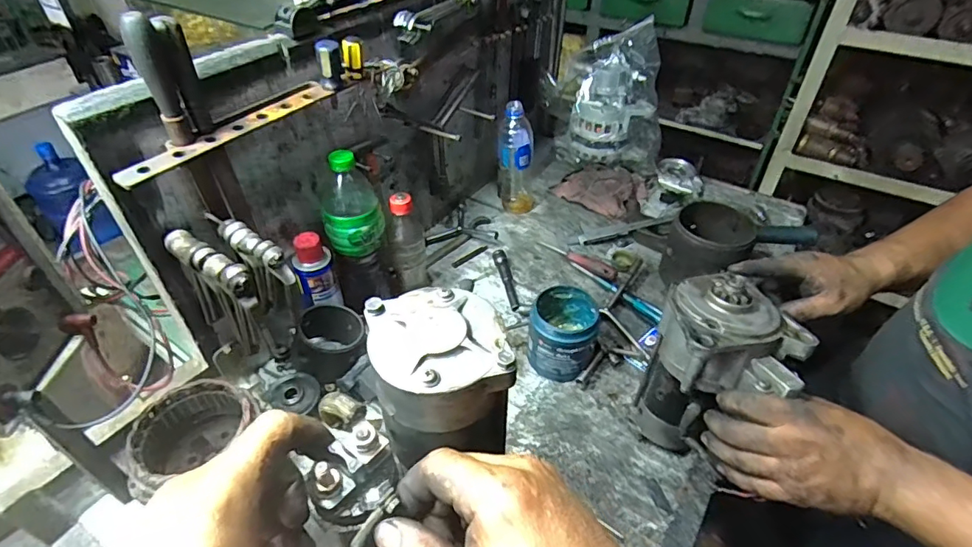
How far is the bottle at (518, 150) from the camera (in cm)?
93.9
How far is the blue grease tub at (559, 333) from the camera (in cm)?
69.5
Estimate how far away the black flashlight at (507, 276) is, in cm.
83.3
